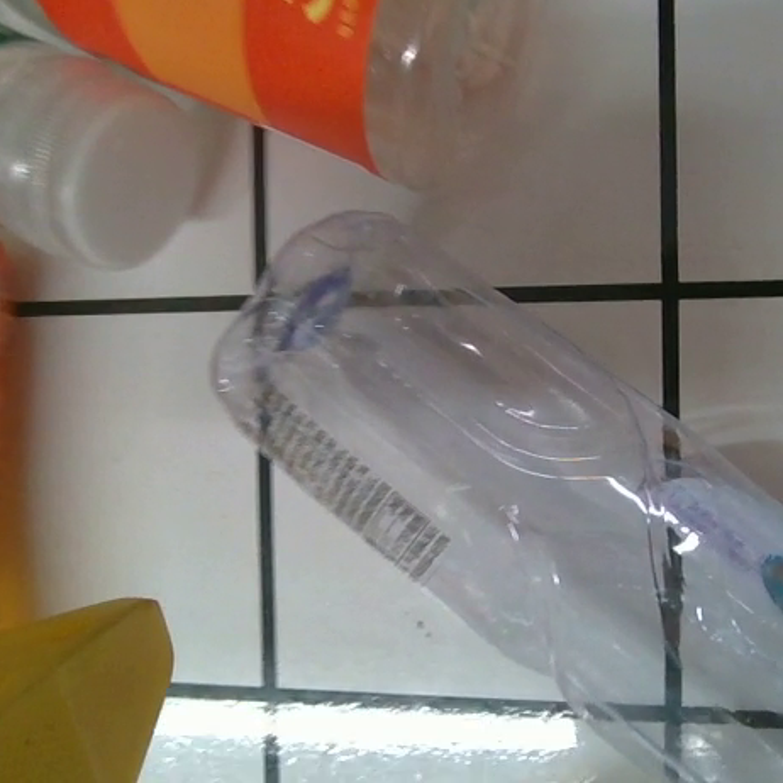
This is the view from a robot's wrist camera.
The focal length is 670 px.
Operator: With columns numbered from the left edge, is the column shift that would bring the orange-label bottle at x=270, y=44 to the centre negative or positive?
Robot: Positive.
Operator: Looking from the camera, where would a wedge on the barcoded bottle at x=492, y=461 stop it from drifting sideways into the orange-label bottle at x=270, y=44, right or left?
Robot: Left.
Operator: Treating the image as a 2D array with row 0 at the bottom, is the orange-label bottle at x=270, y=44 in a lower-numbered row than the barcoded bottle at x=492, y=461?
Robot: No.
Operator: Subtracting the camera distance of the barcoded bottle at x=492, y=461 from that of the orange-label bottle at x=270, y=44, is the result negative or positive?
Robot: Negative.
